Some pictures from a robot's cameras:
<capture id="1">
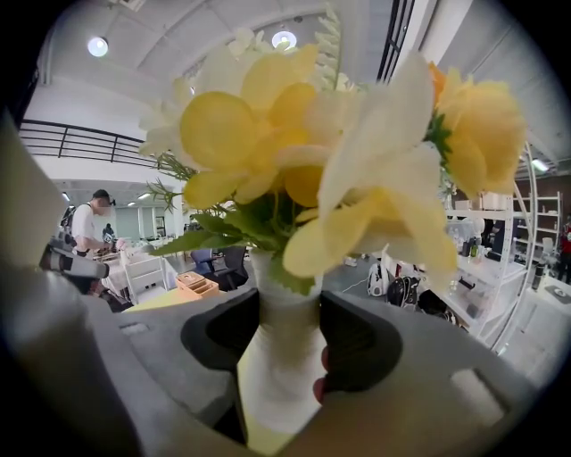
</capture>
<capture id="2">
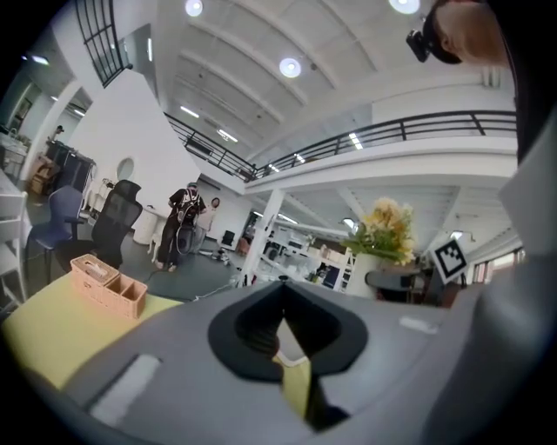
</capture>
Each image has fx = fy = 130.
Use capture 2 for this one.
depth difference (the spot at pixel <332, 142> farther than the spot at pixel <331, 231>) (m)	1.03
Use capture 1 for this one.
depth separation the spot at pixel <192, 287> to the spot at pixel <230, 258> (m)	1.03
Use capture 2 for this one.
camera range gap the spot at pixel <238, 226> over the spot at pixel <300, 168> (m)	3.43
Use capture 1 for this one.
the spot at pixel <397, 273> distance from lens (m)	2.14
